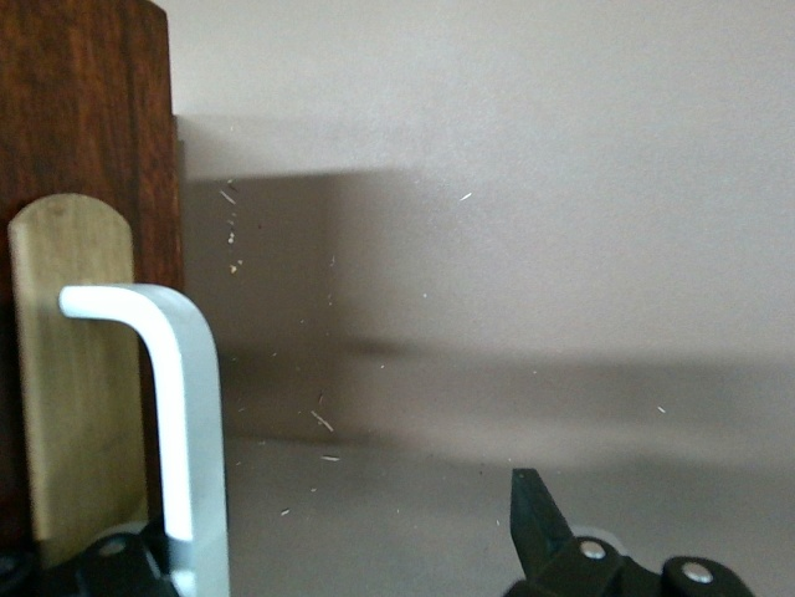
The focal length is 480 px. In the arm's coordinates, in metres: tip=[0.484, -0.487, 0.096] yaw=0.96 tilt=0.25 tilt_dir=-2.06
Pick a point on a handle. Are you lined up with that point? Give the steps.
Handle: at (174, 423)
Going straight down, the gripper lands at: (432, 389)
Error right in the picture ≈ -0.025 m
Error up in the picture ≈ 0.043 m, after correcting for the viewing angle (in raw pixels, the point is below the landing spot)
Picture right, in the arm's axes = (cos(yaw), sin(yaw)) = (cos(0.96), sin(0.96)) = (0.574, 0.819)
Picture up, in the arm's axes = (-sin(yaw), cos(yaw)) = (-0.819, 0.574)
Move = error right · picture right + error up · picture up = -0.025 · (0.574, 0.819) + 0.043 · (-0.819, 0.574) = (-0.050, 0.004) m
New position = tip + move = (0.484, -0.487) + (-0.050, 0.004) = (0.434, -0.483) m
Length of the move = √((-0.050)² + 0.004²) = 0.050 m
Lined up (within 0.02 m)? 0.050 ≥ 0.02, so no
